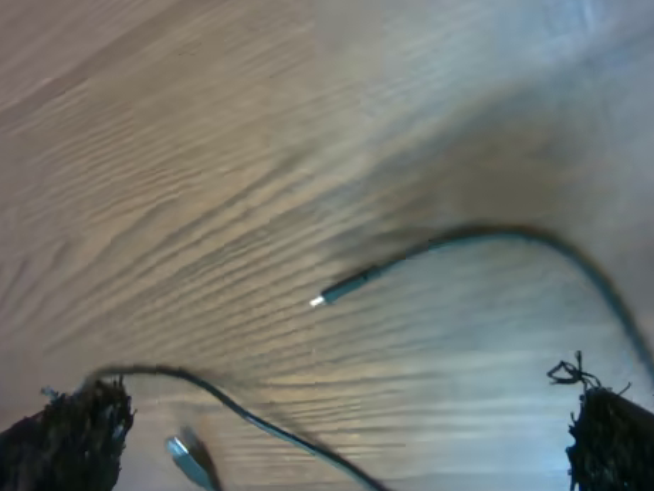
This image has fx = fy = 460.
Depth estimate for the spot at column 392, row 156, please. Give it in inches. I'd say 8 in.
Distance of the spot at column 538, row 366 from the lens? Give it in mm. I'd estimate 213 mm.
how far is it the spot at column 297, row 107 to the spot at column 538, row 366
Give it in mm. About 172 mm apart.
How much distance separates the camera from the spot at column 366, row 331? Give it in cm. 24 cm from the camera.
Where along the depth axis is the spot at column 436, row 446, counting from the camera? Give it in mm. Somewhere near 247 mm.
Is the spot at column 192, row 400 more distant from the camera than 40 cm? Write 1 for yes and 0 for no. 0
